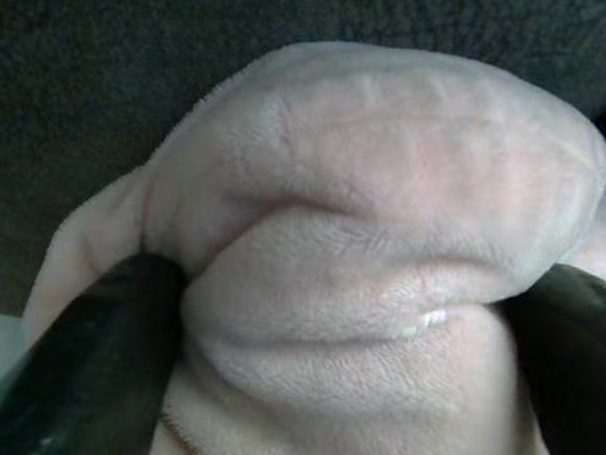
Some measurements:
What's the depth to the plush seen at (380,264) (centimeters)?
7cm
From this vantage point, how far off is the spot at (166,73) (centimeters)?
9cm
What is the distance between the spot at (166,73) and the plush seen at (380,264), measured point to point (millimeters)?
54mm
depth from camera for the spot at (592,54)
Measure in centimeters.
9cm
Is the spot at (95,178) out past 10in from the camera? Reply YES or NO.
NO
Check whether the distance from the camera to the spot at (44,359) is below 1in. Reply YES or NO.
NO
